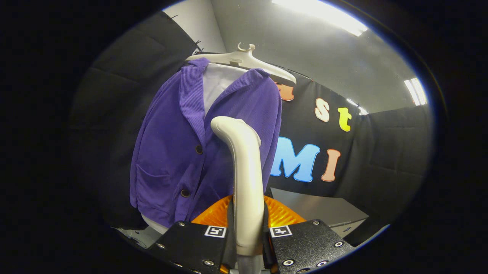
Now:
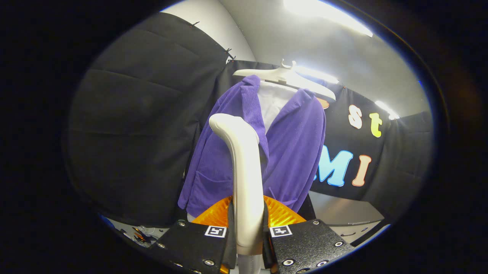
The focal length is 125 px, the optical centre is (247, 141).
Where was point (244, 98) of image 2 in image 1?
[183, 78]
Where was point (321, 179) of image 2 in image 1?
[287, 175]
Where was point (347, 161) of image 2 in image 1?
[314, 156]
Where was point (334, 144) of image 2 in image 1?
[298, 138]
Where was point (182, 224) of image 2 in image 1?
on the gripper
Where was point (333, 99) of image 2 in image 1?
[294, 82]
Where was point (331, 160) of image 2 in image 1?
[296, 154]
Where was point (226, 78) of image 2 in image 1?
hidden
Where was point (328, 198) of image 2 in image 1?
[296, 195]
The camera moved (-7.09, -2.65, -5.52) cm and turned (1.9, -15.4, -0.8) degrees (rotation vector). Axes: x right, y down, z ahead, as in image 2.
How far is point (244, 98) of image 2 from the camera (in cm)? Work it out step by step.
Same point in image 1: (183, 78)
Lens distortion: too large to triangulate
Estimated depth: about 32.5 cm
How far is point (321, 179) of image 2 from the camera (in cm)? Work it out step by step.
Same point in image 1: (287, 175)
Lens distortion: too large to triangulate
Estimated depth: about 72.8 cm
